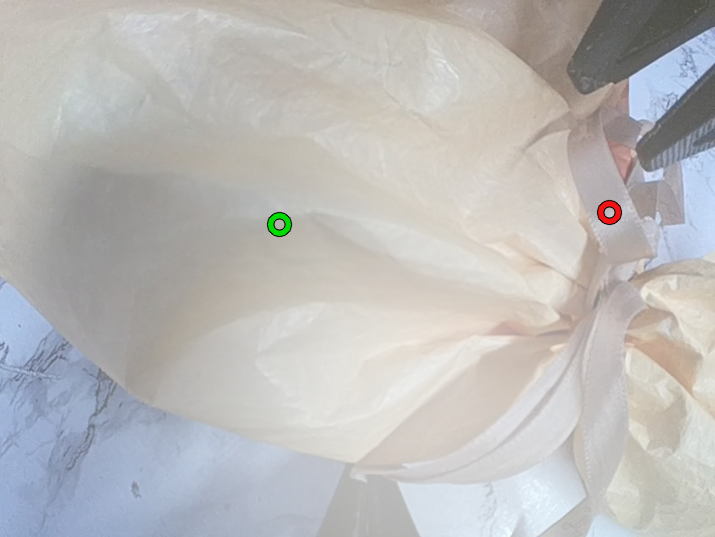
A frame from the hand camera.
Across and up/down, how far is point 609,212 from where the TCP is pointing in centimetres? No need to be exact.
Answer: Right: 5cm; up: 7cm.
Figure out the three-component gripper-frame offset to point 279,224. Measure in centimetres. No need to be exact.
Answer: Left: 1cm; up: 7cm; back: 2cm.
